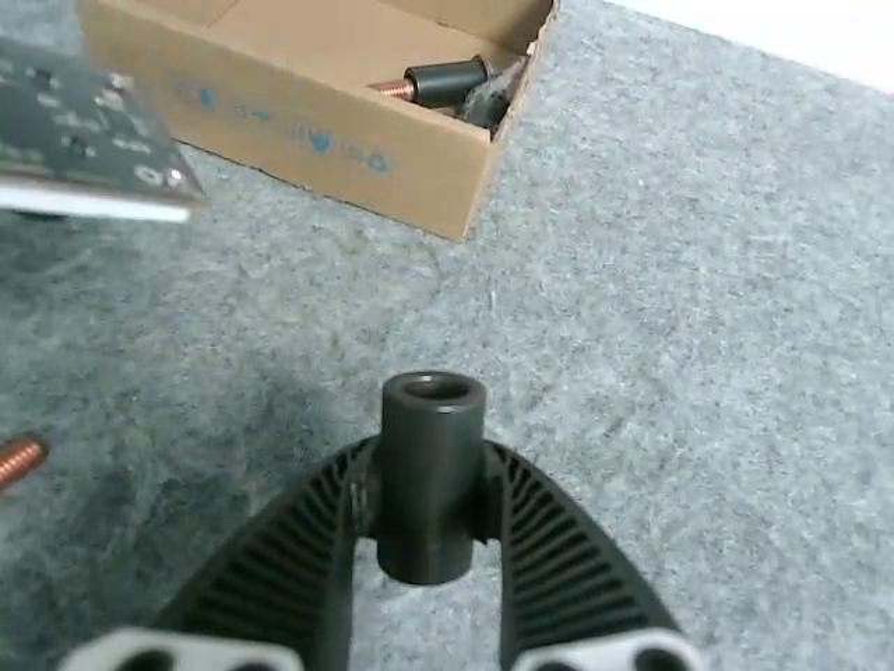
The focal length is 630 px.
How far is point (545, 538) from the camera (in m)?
0.098
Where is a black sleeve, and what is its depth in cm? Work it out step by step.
Pixel: (430, 421)
Endpoints: (425, 585), (433, 371)
Span in the image = sqrt((433 - 425)^2 + (585 - 371)^2) = 214 px
Physical span: about 4.0 cm
Depth = focal length * physical span / span in the image = 630 * 4.0 / 214 = 11.8 cm
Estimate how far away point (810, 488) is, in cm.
21.4
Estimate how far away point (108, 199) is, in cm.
8.8
